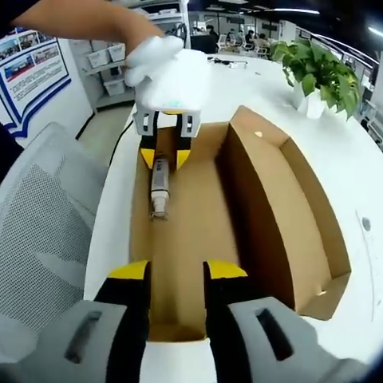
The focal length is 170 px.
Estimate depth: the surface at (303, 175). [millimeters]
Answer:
About 275 millimeters
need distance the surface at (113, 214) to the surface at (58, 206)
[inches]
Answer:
About 4.3 inches
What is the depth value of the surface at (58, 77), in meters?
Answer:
About 1.075 meters
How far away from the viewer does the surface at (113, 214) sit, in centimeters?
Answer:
About 27.3 centimeters
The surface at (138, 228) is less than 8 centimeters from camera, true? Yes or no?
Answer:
No
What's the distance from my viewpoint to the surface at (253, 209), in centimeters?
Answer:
About 21.4 centimeters
